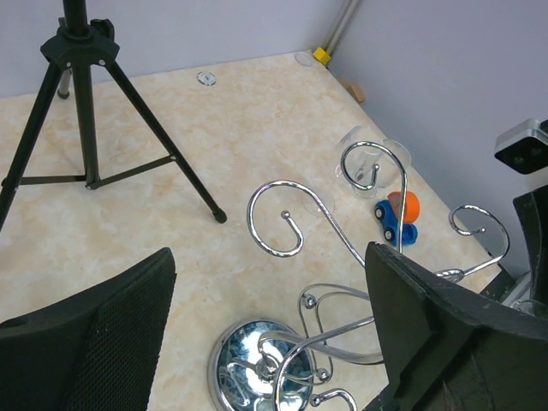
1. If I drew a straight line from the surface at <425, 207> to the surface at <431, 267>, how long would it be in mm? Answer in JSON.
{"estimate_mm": 146}
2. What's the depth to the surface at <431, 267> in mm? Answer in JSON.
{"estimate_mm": 713}
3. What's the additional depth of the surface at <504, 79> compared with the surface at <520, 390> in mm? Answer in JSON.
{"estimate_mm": 659}
